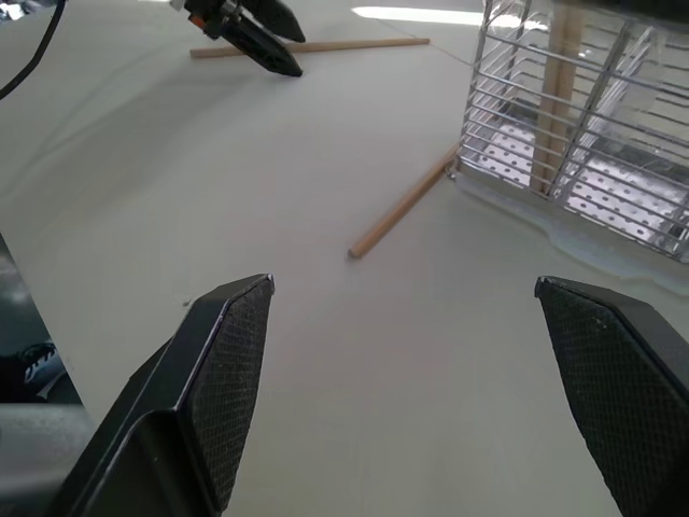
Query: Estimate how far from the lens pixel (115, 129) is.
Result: 357 mm
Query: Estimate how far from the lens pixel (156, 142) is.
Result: 345 mm
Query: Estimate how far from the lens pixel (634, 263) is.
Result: 251 mm
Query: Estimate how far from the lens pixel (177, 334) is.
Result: 68 mm
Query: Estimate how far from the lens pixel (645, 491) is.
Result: 62 mm
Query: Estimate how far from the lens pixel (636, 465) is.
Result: 64 mm
